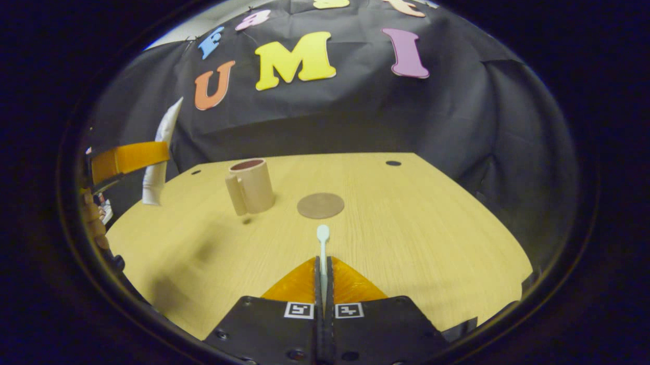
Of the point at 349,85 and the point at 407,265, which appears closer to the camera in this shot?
the point at 407,265

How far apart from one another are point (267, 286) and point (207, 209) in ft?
0.948

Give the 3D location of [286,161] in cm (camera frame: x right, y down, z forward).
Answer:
(-15.0, -9.3, 62.9)

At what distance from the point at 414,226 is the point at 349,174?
25.6 centimetres

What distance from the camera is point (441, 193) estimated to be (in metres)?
0.320

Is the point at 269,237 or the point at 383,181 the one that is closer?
the point at 269,237

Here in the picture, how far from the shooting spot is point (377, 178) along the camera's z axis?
0.422 meters

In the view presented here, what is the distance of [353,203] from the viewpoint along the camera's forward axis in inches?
12.68

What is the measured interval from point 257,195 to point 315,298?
261 millimetres

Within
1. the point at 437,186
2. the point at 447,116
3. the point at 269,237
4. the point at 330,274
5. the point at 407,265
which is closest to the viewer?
the point at 330,274

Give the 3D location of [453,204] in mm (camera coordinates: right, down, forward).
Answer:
(277, 50, 276)

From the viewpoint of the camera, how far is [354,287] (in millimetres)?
89

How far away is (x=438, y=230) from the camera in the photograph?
0.220 metres

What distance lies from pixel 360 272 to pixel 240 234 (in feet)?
0.681

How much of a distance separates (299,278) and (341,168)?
0.430 m

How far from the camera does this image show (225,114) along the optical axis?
0.643 meters

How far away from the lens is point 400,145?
62.4 centimetres

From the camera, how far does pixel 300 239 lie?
24.0 centimetres

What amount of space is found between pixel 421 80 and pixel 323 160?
21.74 inches

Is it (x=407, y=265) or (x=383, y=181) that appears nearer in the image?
(x=407, y=265)

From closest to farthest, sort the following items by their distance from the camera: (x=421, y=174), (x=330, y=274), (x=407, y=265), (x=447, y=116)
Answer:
(x=330, y=274) → (x=407, y=265) → (x=421, y=174) → (x=447, y=116)

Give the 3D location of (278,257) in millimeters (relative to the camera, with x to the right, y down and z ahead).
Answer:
(-66, 119, 206)

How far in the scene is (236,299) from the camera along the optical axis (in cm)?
13.0
